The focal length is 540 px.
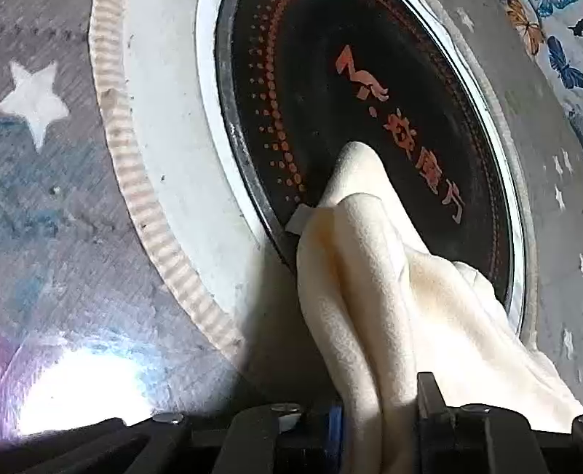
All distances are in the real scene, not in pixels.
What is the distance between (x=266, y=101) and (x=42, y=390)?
13.0 cm

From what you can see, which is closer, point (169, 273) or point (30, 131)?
point (30, 131)

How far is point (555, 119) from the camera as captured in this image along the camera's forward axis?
512mm

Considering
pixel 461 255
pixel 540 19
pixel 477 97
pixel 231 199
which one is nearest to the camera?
pixel 231 199

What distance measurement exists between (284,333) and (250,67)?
9.7cm

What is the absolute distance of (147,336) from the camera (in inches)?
5.17

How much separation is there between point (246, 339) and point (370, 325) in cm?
3.7

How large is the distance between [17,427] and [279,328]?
3.41 inches

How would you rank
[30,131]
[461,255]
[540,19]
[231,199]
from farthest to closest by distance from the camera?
[540,19] > [461,255] > [231,199] > [30,131]

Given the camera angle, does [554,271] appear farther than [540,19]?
No

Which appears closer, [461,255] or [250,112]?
[250,112]

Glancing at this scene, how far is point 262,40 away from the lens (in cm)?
20.4

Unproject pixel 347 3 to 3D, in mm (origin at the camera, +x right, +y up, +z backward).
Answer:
(26, 122, -262)

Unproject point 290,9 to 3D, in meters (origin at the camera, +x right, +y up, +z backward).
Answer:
(-0.003, 0.099, -0.223)

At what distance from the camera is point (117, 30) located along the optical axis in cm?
15.0

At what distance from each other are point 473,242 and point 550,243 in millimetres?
129

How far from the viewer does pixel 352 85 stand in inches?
9.54

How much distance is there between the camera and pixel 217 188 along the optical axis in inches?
6.51

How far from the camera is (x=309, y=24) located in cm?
23.2

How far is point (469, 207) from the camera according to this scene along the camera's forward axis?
298 millimetres

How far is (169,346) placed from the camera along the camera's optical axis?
0.443 feet

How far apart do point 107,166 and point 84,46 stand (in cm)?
3.7

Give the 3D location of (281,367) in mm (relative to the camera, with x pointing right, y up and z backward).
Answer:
(-4, -39, -160)
